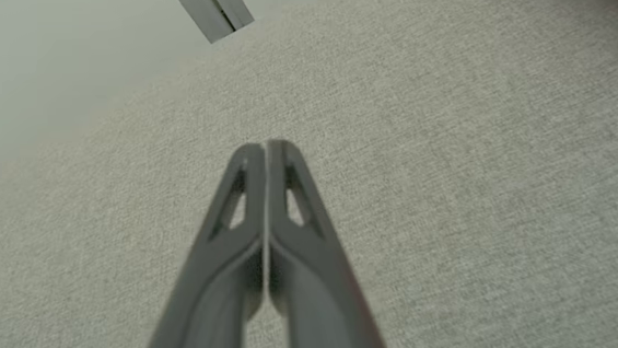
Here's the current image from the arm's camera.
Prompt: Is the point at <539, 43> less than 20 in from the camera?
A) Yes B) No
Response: A

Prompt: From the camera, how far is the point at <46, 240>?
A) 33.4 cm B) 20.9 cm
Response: A

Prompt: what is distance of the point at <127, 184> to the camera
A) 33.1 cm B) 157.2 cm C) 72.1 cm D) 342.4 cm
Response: A

